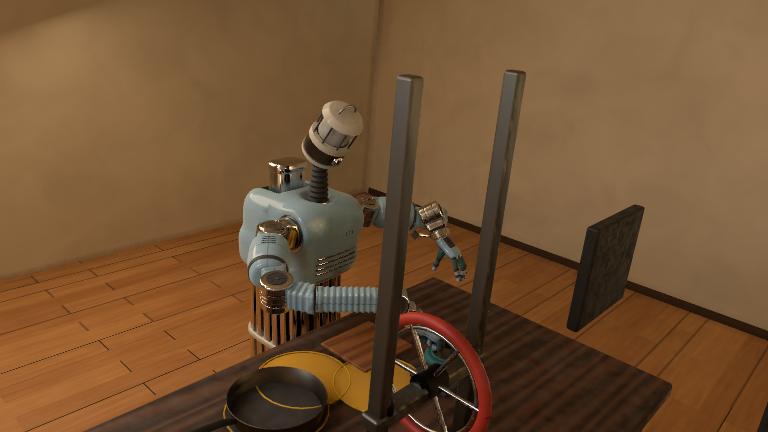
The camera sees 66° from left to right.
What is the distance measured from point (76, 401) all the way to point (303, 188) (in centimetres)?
153.5

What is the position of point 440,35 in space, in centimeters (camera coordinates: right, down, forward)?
(46.4, -148.1, 485.2)

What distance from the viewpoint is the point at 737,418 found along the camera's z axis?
2.894 meters

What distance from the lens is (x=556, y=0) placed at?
4136 mm

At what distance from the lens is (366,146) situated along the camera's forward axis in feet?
18.518

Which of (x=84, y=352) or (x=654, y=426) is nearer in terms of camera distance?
(x=654, y=426)

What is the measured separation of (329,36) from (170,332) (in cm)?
282.1

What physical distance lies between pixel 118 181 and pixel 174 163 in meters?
0.411

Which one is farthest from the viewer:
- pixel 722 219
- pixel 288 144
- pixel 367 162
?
pixel 367 162

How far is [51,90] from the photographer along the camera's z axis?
3.483m

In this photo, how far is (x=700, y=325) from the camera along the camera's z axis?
3.769 m

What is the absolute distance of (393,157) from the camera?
1031mm

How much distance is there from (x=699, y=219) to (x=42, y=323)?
3945 mm

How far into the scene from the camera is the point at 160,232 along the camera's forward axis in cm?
428.6

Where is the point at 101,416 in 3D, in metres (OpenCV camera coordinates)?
(-1.215, 0.863, 2.544)

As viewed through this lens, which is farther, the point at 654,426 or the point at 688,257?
the point at 688,257

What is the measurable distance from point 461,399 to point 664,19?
331.0cm

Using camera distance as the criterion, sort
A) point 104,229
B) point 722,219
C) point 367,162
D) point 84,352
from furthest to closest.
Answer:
point 367,162
point 104,229
point 722,219
point 84,352

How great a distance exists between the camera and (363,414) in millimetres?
1216

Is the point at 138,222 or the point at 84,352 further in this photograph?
the point at 138,222

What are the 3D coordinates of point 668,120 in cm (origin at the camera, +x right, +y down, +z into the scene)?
(182.7, -61.3, 379.7)

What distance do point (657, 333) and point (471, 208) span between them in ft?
6.007

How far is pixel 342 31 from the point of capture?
16.425 ft
